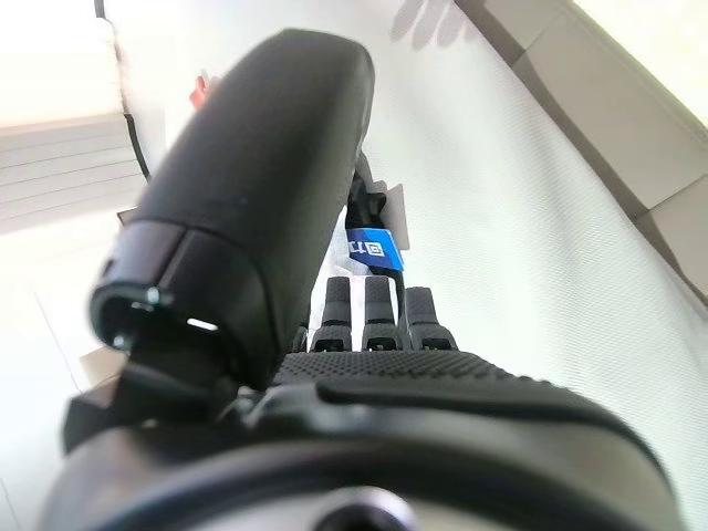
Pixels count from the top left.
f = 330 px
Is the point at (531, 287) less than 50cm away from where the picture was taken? yes
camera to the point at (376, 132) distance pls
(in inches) 15.4
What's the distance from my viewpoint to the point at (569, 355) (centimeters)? 32.4
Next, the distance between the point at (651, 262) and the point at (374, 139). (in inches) 11.9
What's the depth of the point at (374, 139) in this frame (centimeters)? 39.2
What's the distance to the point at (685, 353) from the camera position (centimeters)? 30.8
